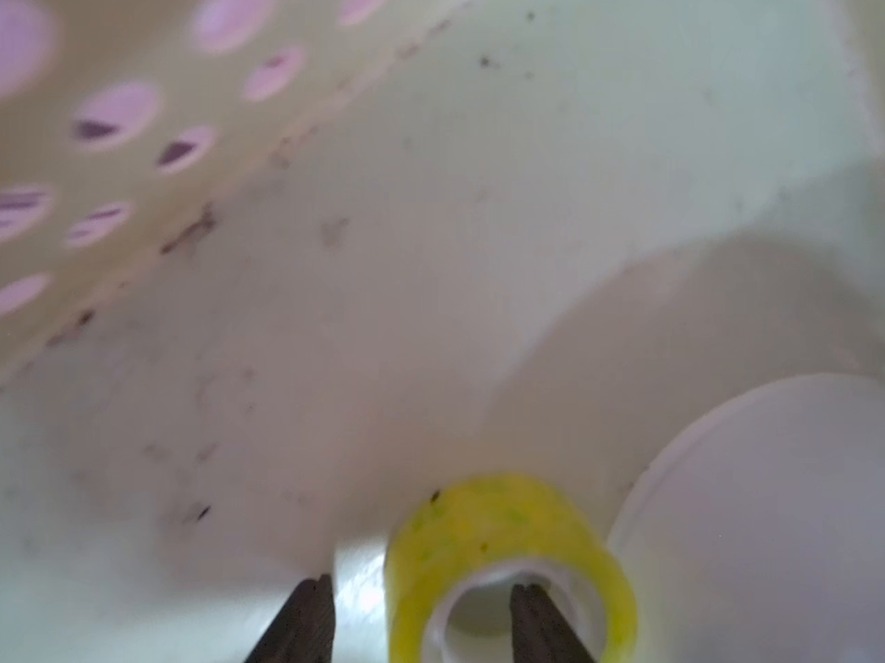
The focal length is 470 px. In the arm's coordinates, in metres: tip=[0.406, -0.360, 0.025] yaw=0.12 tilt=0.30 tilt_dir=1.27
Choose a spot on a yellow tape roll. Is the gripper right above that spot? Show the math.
Yellow tape roll: at (497, 530)
Going straight down, the gripper lands at: (423, 608)
Gap right in the picture: about 0.012 m
Gap up in the picture: about 0.023 m
Picture right, in the arm's axes = (cos(yaw), sin(yaw)) = (cos(0.12), sin(0.12)) = (0.993, 0.120)
Picture up, in the arm's axes = (-sin(yaw), cos(yaw)) = (-0.120, 0.993)
Move = gap right * picture right + gap up * picture up = 0.012 * (0.993, 0.120) + 0.023 * (-0.120, 0.993) = (0.009, 0.024) m
Goal = tip + move = (0.406, -0.360) + (0.009, 0.024) = (0.415, -0.336) m
Distance to move = sqrt(0.009^2 + 0.024^2) = 0.026 m
Lined up (within 0.02 m)? 0.026 >= 0.02, so no
